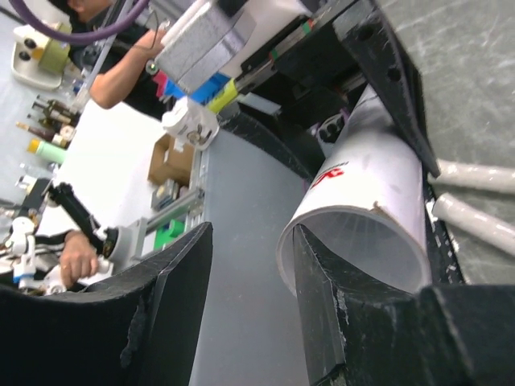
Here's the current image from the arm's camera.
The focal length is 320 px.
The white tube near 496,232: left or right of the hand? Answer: right
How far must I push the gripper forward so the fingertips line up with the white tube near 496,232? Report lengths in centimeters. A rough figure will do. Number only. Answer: 9
